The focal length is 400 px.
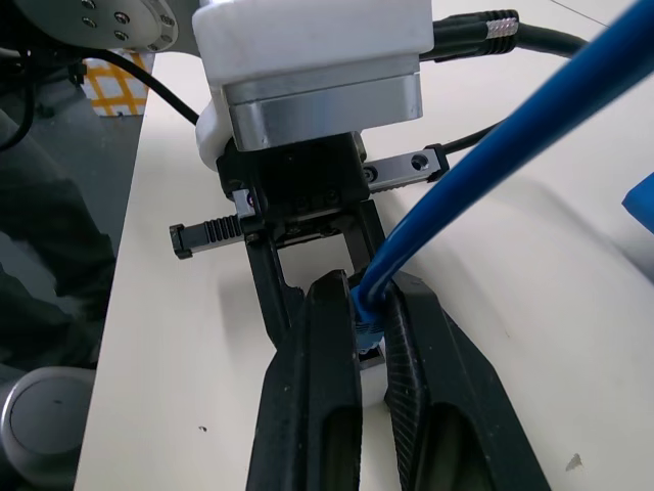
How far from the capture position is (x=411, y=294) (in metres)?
0.08

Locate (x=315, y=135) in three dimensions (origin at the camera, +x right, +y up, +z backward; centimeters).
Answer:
(-0.2, 2.5, -8.9)

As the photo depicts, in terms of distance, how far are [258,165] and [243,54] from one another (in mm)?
50

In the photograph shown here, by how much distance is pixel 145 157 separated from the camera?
26.5cm

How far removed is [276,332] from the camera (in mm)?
129

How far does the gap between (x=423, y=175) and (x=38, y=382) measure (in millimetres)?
305

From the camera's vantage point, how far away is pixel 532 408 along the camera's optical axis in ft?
0.47

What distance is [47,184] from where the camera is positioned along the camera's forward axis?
2.231 feet

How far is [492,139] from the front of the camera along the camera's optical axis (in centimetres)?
5.1

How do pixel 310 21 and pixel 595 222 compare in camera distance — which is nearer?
pixel 310 21

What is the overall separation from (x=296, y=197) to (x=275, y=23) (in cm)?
5.7

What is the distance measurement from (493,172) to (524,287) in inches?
5.65

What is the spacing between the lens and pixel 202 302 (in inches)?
7.30

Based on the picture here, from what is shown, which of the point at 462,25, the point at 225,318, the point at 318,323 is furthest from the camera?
the point at 225,318

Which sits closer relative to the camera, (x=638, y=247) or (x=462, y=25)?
(x=462, y=25)

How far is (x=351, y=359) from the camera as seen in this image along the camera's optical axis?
64 mm

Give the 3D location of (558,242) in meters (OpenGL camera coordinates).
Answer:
(0.112, 0.002, -0.190)

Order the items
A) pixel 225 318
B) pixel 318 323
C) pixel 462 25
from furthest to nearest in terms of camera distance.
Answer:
pixel 225 318 > pixel 462 25 > pixel 318 323

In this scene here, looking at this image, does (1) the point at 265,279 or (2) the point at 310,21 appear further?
(1) the point at 265,279

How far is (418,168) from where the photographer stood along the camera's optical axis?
15.3 cm

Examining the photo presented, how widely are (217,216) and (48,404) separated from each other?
0.20m

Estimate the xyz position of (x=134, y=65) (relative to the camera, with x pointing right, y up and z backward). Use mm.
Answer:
(-83, 79, -174)

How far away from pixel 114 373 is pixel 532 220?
206 mm
